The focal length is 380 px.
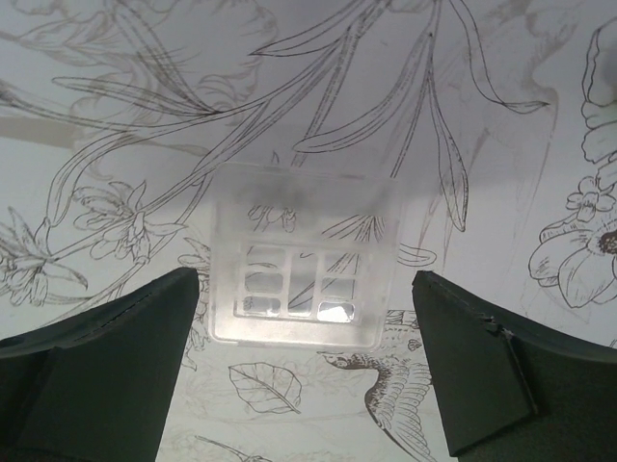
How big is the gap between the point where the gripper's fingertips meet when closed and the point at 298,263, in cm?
4.5

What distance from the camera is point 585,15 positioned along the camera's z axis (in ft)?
0.55

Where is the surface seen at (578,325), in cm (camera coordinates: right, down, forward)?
(15.4, 5.3, 21.6)

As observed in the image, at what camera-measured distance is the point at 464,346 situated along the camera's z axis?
103 millimetres

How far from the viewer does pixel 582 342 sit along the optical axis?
0.266 ft

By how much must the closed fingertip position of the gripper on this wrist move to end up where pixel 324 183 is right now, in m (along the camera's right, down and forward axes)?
(0.012, -0.042, 0.034)

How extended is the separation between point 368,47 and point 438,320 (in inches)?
4.74

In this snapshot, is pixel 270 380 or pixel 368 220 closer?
pixel 368 220

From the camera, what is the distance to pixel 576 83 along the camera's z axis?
0.579 ft

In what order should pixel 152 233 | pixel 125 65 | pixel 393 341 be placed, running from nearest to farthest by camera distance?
1. pixel 125 65
2. pixel 152 233
3. pixel 393 341

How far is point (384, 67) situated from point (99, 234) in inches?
6.15

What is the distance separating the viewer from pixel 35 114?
16.6 centimetres

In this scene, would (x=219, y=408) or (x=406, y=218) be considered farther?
(x=219, y=408)

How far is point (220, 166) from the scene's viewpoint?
0.584 ft

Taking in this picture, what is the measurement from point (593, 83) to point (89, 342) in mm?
225

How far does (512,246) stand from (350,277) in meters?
0.09

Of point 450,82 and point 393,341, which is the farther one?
point 393,341

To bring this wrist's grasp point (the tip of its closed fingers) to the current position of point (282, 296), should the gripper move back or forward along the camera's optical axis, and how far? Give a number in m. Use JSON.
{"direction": "forward", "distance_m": 0.050}

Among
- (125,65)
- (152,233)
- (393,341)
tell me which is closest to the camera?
(125,65)

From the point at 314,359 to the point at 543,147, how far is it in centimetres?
16.1

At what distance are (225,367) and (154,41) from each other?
0.17m

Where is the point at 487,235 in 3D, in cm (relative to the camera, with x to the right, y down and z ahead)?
(9.1, 0.1, 19.6)

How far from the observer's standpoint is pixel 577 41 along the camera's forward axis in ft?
0.56

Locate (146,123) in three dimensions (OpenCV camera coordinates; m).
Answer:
(-0.075, -0.050, 0.170)

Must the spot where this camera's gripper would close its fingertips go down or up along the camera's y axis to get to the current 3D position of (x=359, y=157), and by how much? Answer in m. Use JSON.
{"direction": "up", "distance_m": 0.054}

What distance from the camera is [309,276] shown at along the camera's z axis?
197 millimetres

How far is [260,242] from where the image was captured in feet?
0.62
